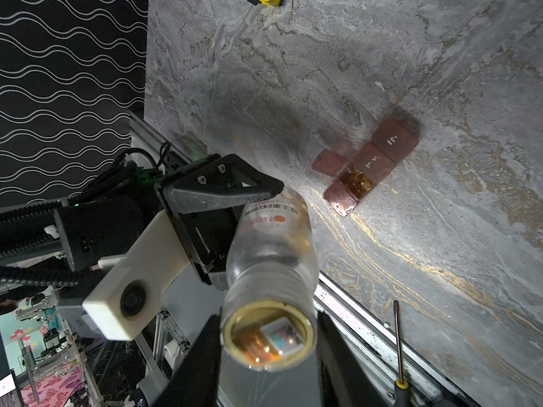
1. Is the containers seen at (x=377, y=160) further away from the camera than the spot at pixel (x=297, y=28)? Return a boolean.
False
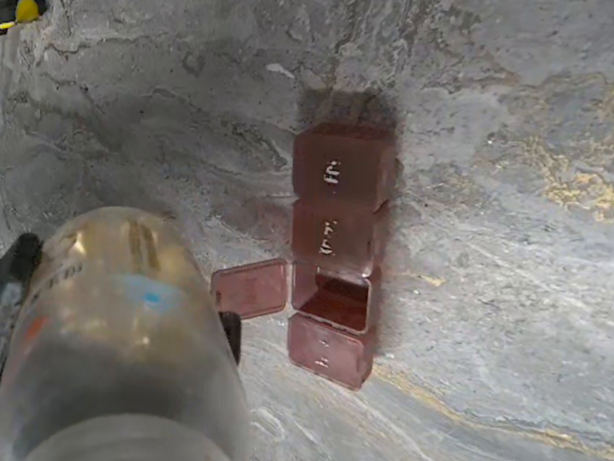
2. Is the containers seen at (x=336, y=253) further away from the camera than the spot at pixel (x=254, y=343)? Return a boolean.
False
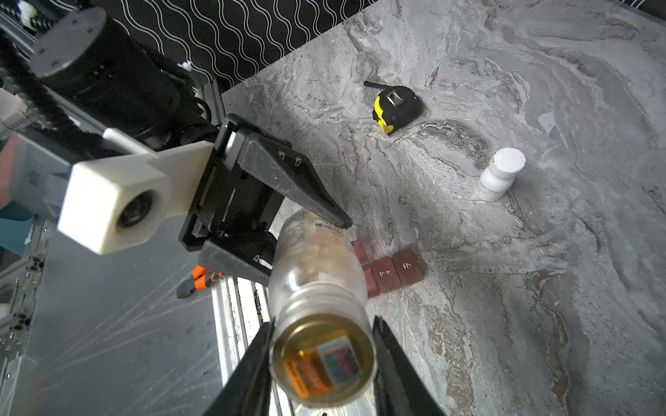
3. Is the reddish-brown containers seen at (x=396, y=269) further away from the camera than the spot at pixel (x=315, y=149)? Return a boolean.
False
